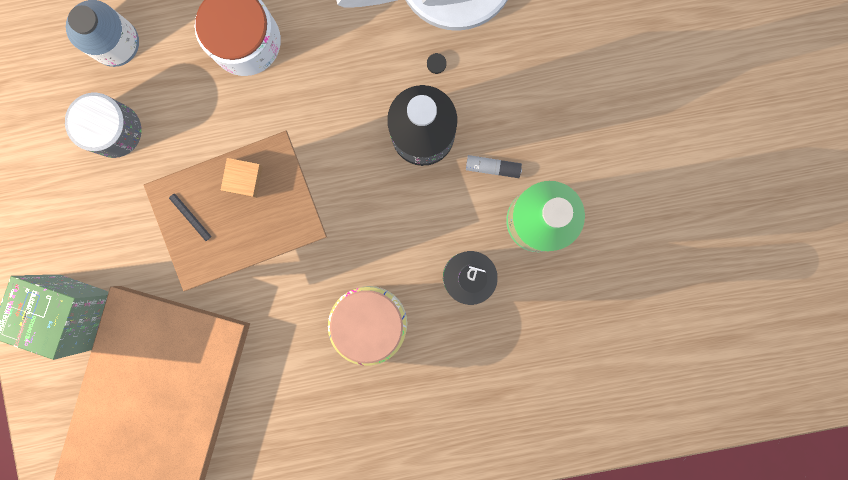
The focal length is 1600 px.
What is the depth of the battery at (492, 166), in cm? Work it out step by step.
Real size ≈ 6.4 cm
Opposite edges: (467, 162), (521, 171)
Size in pixels = √((521 − 467)² + (171 − 162)²) = 55 px
Distance from the camera = focal length × real size ÷ size in pixels = 1600 × 6.4 ÷ 55 = 186.2 cm
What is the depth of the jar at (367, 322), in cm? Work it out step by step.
Real size ≈ 8.9 cm
Opposite edges: (367, 286), (367, 365)
Size in pixels = 365 − 286 = 79 px
Distance from the camera = focal length × real size ÷ size in pixels = 1600 × 8.9 ÷ 79 = 180.3 cm
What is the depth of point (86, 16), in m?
1.733
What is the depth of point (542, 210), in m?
1.633
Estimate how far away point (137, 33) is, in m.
1.911
